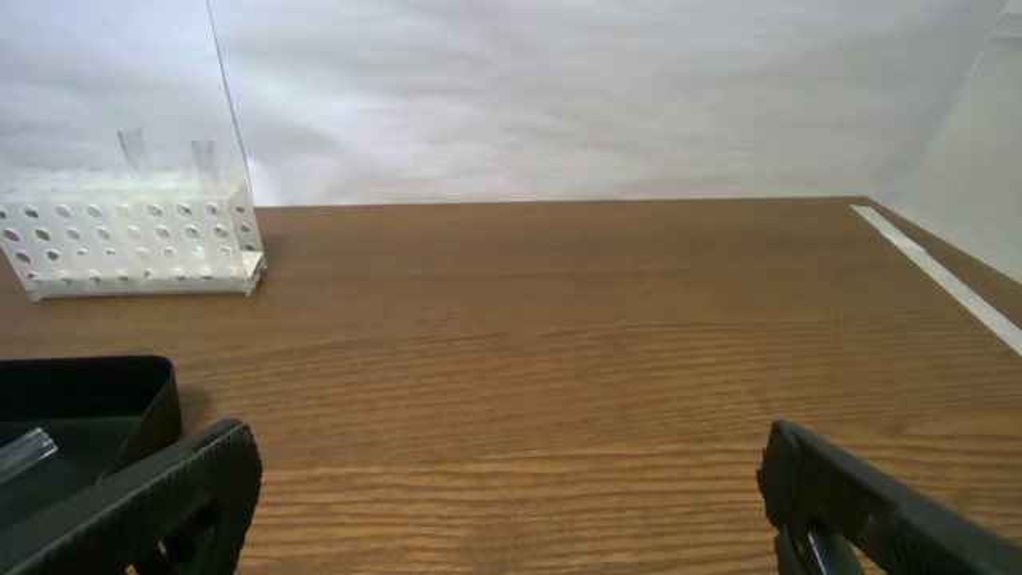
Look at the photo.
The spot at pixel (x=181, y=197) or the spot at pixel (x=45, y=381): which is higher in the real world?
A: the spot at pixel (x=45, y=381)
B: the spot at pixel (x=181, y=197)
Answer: B
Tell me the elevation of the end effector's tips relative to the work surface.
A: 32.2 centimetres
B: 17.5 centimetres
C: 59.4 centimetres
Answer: B
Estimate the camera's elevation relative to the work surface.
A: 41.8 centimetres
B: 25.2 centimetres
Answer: B
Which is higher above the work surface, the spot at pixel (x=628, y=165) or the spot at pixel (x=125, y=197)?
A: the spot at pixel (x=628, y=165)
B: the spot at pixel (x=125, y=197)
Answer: B
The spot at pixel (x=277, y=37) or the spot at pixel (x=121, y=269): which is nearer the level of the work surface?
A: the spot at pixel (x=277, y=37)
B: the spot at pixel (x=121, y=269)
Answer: B
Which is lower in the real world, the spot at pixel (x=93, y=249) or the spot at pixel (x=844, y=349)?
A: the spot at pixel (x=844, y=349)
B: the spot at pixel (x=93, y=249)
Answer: A
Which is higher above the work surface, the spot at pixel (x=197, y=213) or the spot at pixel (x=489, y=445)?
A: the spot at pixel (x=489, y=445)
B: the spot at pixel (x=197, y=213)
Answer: B
